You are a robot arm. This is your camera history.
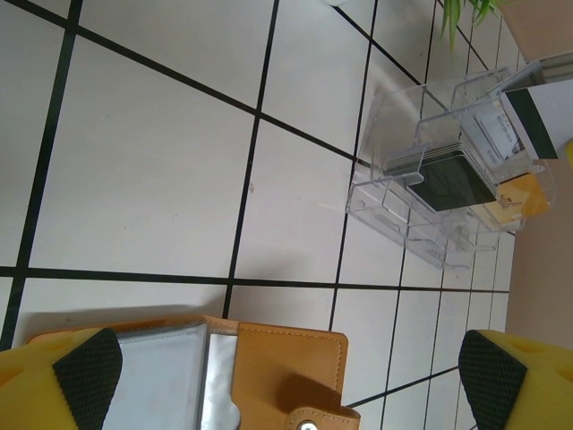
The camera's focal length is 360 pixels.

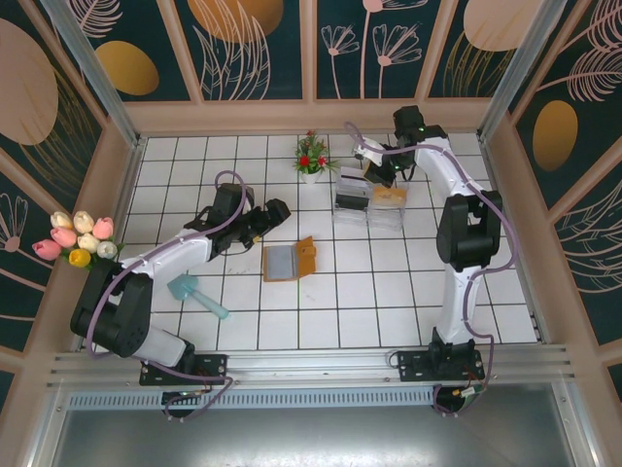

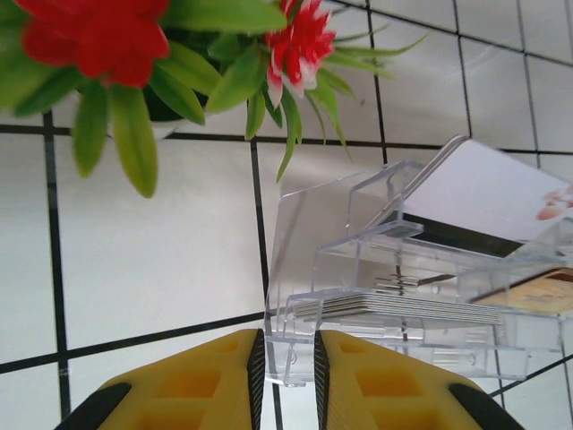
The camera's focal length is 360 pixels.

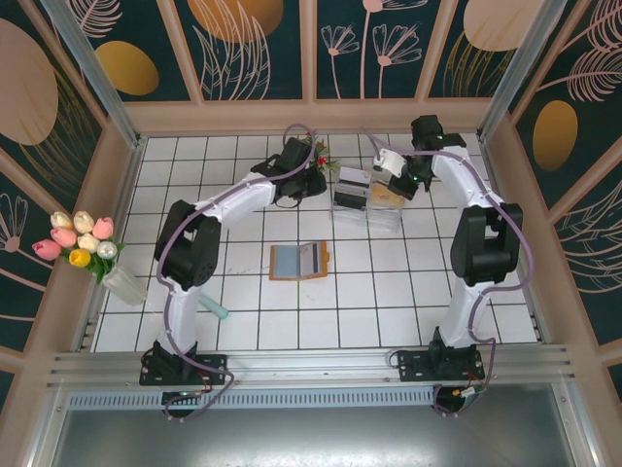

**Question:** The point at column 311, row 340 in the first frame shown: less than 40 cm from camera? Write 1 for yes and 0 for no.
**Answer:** 1

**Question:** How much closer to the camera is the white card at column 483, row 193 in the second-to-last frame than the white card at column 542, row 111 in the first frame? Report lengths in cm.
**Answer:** 10.3 cm

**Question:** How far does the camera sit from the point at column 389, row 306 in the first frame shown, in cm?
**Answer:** 33.0 cm

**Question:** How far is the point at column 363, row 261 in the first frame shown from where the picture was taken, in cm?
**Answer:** 29.6 cm

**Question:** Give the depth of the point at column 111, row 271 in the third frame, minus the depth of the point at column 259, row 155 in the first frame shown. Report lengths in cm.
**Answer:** -4.8 cm

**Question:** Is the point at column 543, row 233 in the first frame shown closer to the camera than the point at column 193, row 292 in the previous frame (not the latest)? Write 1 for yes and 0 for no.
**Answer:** 0

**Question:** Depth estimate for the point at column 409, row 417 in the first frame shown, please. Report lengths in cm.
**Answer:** 37.1 cm

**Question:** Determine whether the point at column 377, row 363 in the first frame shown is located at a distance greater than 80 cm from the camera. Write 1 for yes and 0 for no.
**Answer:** 0

